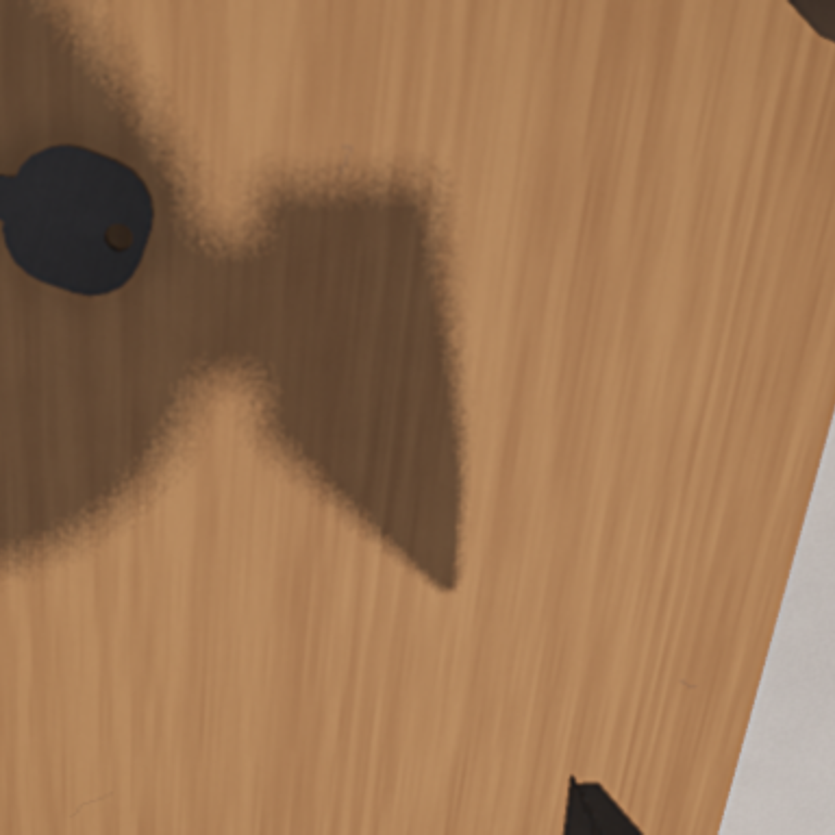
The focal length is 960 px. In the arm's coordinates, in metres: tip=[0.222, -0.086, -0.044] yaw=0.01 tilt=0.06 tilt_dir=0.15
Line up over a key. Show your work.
Key: at (44, 207)
Going straight down, the gripper lands at: (254, 634)
Error right in the image ≈ -0.028 m
Error up in the image ≈ 0.071 m
Image right, in the arm's axes = (cos(yaw), sin(yaw)) = (cos(0.01), sin(0.01)) = (1.000, 0.010)
Image up, in the arm's axes = (-sin(yaw), cos(yaw)) = (-0.010, 1.000)
Move = error right × image right + error up × image up = -0.028 × (1.000, 0.010) + 0.071 × (-0.010, 1.000) = (-0.029, 0.071) m
Target = tip + move = (0.222, -0.086) + (-0.029, 0.071) = (0.193, -0.015) m
Length of the move = √((-0.029)² + 0.071²) = 0.077 m
Already lined up (within 0.02 m)? 0.077 ≥ 0.02, so no
